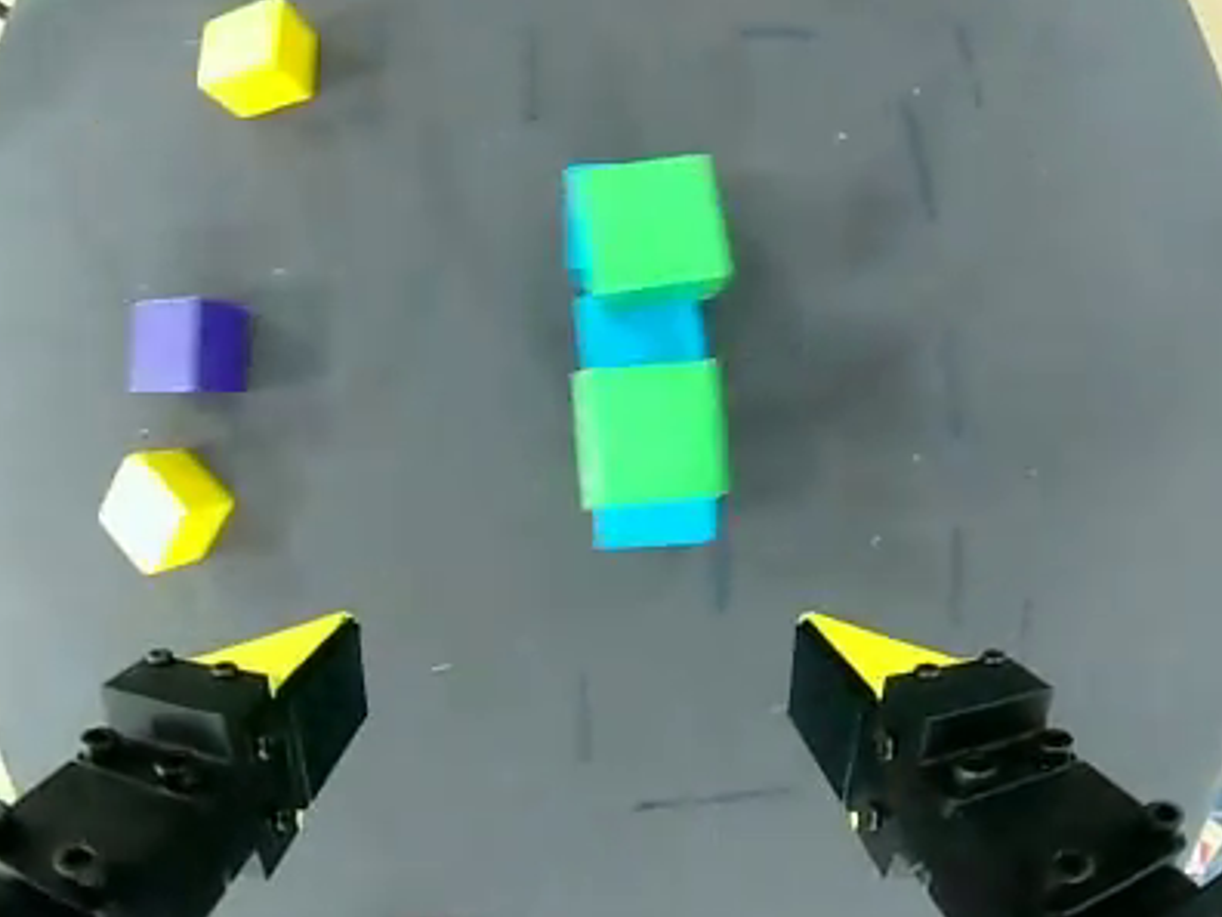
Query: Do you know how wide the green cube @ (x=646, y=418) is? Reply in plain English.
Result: Measured across, the green cube @ (x=646, y=418) comes to 3.1 cm.
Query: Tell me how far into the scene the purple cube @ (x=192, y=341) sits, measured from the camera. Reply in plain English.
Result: Seen from the camera, the purple cube @ (x=192, y=341) lies at a depth of 17.4 cm.
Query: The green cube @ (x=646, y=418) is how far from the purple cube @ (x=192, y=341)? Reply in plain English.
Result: The straight-line distance between the purple cube @ (x=192, y=341) and the green cube @ (x=646, y=418) is 14.2 cm.
